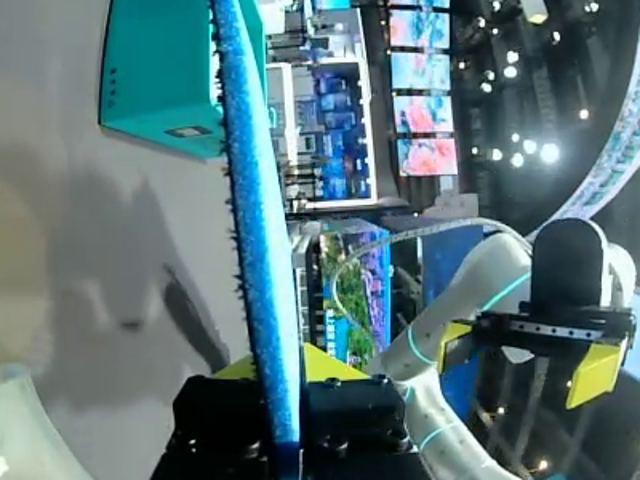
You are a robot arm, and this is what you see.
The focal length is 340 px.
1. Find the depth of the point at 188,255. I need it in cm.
Roughly 56.6 cm
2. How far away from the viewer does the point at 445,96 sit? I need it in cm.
Roughly 633.7 cm
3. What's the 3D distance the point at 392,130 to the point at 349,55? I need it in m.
Roughly 1.814 m
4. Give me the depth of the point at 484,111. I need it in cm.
Roughly 623.8 cm
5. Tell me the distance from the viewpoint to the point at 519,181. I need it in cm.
Roughly 542.3 cm
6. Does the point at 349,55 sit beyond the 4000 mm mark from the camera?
Yes
